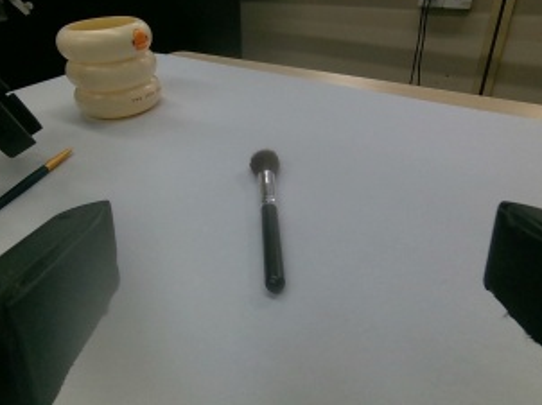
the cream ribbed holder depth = 40.1 cm
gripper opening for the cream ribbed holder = 10.0 cm
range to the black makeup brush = 32.2 cm
